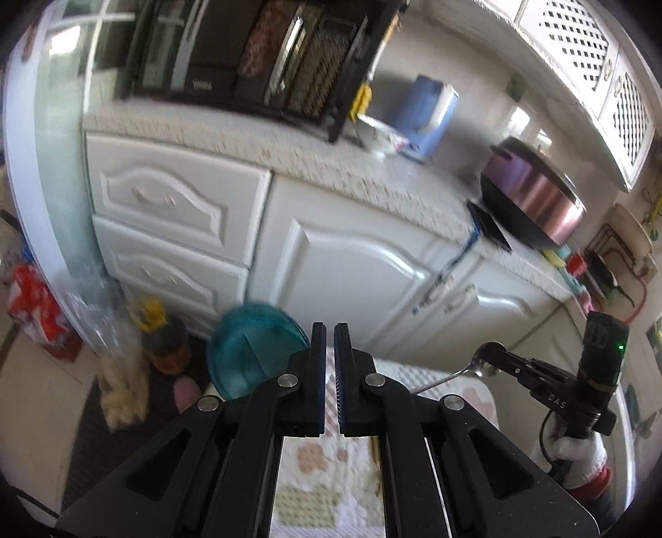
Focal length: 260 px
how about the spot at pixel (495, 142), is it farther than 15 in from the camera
yes

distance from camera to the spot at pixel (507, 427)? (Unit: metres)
0.578 m

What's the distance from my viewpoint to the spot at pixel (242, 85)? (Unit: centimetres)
36.5 cm

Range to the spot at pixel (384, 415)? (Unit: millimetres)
65 mm

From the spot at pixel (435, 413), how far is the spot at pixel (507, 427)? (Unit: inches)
35.9 in

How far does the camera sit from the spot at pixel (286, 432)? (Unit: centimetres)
6.8 cm

